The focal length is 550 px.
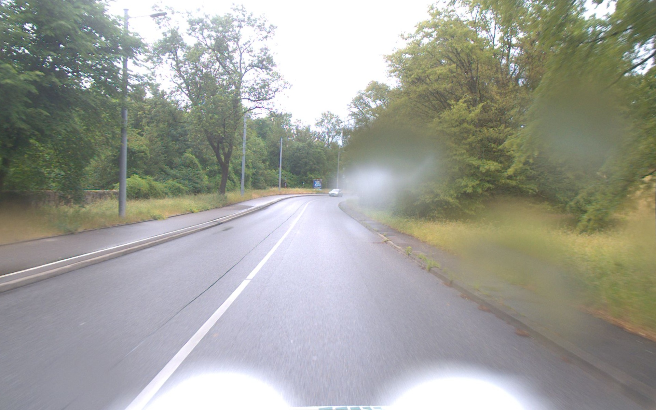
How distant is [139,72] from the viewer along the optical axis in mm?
20713

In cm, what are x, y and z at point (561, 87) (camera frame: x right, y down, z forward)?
(352, -167, 850)

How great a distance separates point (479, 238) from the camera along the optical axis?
14.1m

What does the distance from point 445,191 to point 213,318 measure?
713 inches

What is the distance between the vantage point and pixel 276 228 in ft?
87.2

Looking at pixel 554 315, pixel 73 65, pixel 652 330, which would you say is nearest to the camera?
pixel 652 330

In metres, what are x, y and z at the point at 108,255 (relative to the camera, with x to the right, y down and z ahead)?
(-5.31, 1.20, 13.05)

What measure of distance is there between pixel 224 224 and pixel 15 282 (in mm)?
18246

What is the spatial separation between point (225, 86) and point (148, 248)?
33.8 m

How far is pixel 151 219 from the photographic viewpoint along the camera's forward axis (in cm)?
2568

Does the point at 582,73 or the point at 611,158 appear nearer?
the point at 582,73

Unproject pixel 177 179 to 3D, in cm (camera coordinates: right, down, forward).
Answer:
(-1612, -223, 5710)

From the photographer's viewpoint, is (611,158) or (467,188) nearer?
(611,158)

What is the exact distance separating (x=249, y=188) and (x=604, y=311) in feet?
225

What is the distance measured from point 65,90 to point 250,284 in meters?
11.8

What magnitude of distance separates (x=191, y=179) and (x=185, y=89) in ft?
55.5

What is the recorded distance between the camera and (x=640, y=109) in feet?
34.3

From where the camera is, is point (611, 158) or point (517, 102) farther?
point (517, 102)

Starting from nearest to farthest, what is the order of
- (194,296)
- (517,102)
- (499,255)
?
1. (194,296)
2. (499,255)
3. (517,102)

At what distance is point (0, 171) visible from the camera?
16.2m

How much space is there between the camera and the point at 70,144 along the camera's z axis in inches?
857

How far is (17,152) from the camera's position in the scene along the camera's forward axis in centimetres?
1771

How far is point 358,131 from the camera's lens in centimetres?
6209
